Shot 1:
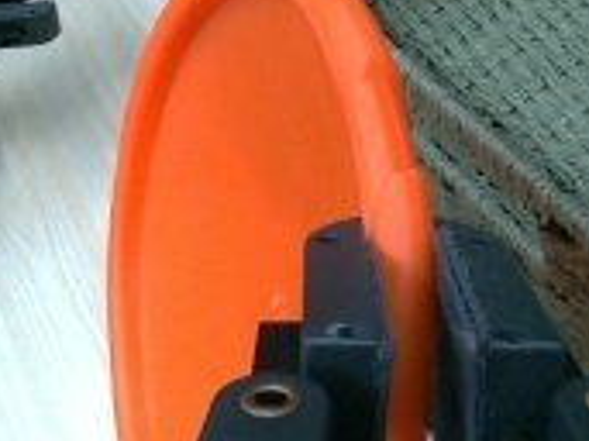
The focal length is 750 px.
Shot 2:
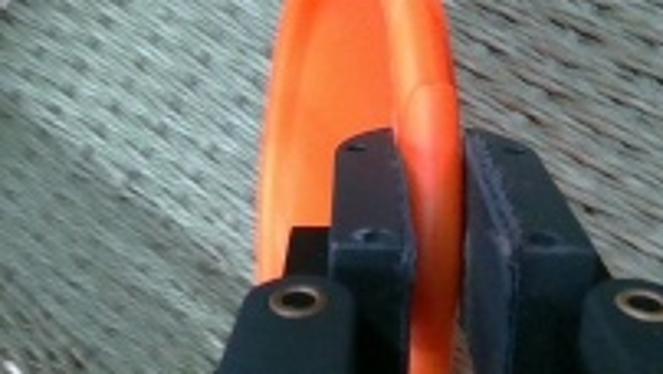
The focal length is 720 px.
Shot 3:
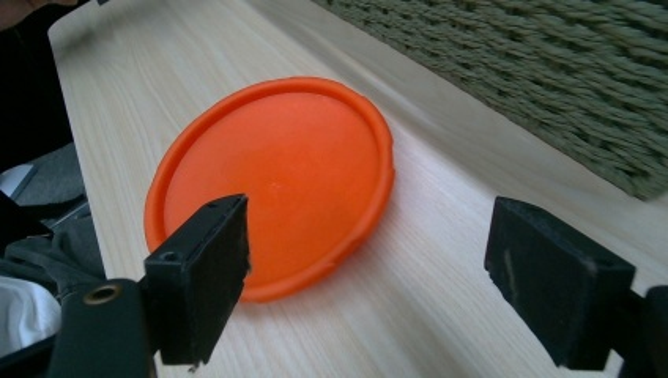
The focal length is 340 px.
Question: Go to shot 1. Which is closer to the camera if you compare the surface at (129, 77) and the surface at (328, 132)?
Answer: The surface at (328, 132)

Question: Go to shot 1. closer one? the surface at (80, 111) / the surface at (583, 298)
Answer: The surface at (583, 298)

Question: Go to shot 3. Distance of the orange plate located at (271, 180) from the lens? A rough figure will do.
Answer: About 21 centimeters

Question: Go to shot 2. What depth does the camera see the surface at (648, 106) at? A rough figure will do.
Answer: About 20 centimeters

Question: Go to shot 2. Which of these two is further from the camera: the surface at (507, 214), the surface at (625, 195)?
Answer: The surface at (625, 195)

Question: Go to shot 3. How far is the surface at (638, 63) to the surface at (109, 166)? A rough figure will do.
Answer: About 33 centimeters

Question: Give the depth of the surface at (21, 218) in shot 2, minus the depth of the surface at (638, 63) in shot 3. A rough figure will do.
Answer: 18 centimeters

